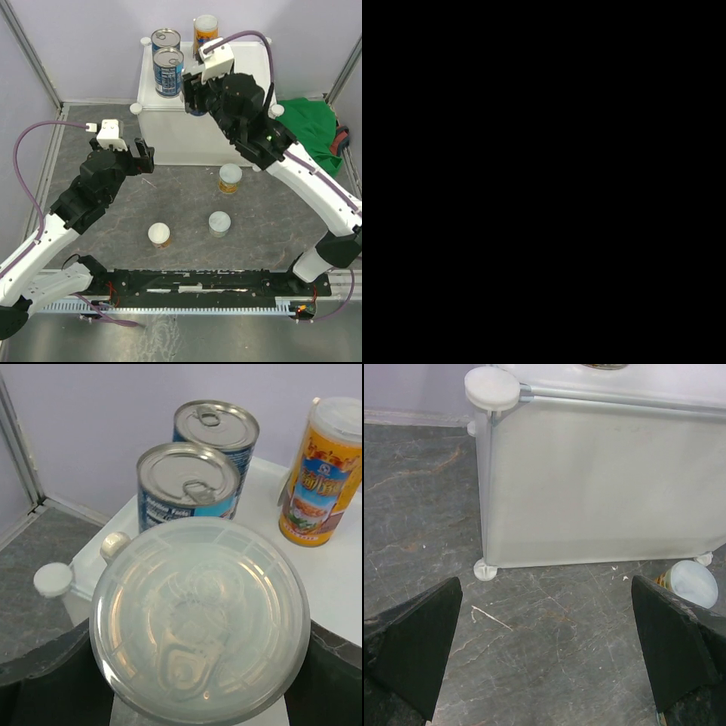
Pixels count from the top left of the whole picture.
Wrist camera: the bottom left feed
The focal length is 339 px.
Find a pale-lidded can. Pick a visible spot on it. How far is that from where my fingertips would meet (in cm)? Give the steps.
Where the fingertips would meet: pixel (199, 611), depth ≈ 14.9 cm
Pale-lidded can: pixel (199, 619), depth ≈ 10.1 cm
Ahead = object depth − fingertip depth = 10.1 − 14.9 = -4.8 cm
Right of the fingertips ≈ 0.1 cm
Down from the fingertips ≈ -0.3 cm
Total distance = √(ahead² + right² + down²) = √((-4.8)² + 0.1² + (-0.3)²) = 4.8 cm
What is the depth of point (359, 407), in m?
0.305
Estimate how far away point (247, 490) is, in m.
0.440
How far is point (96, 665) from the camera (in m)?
0.104
